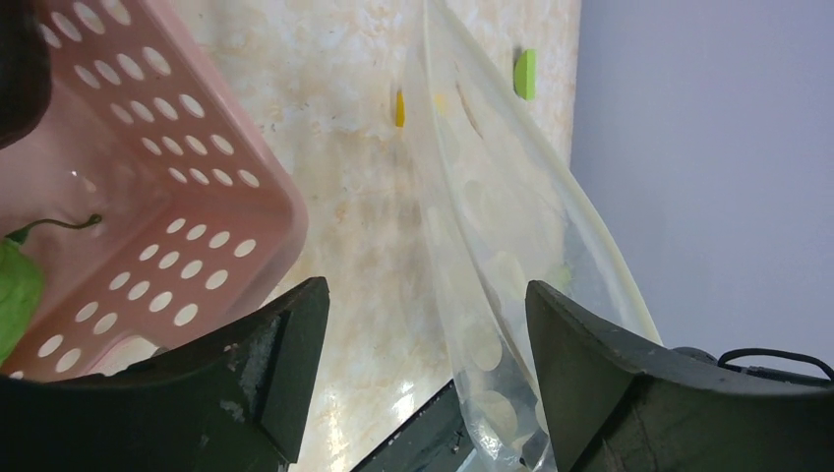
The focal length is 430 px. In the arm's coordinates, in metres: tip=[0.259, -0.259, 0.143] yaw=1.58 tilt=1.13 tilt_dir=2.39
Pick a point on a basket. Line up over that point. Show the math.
Basket: at (143, 152)
Going straight down, the gripper lands at: (221, 251)
Offset right in the picture ≈ -0.039 m
Offset up in the picture ≈ 0.048 m
Picture right, in the arm's axes = (cos(yaw), sin(yaw)) = (cos(1.58), sin(1.58)) = (-0.009, 1.000)
Picture up, in the arm's axes = (-sin(yaw), cos(yaw)) = (-1.000, -0.009)
Move = offset right * picture right + offset up * picture up = -0.039 * (-0.009, 1.000) + 0.048 * (-1.000, -0.009) = (-0.048, -0.039) m
New position = tip + move = (0.259, -0.259) + (-0.048, -0.039) = (0.211, -0.298) m
Distance to move = sqrt((-0.048)^2 + (-0.039)^2) = 0.062 m
Lined up before moving (within 0.02 m)? 0.062 >= 0.02, so no
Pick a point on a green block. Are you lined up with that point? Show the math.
Green block: at (525, 64)
Going straight down, the gripper lands at: (221, 251)
Offset right in the picture ≈ 0.351 m
Offset up in the picture ≈ 0.159 m
Picture right, in the arm's axes = (cos(yaw), sin(yaw)) = (cos(1.58), sin(1.58)) = (-0.009, 1.000)
Picture up, in the arm's axes = (-sin(yaw), cos(yaw)) = (-1.000, -0.009)
Move = offset right * picture right + offset up * picture up = 0.351 * (-0.009, 1.000) + 0.159 * (-1.000, -0.009) = (-0.162, 0.350) m
New position = tip + move = (0.259, -0.259) + (-0.162, 0.350) = (0.097, 0.091) m
Distance to move = sqrt((-0.162)^2 + 0.350^2) = 0.386 m
Lined up (within 0.02 m)? 0.386 >= 0.02, so no
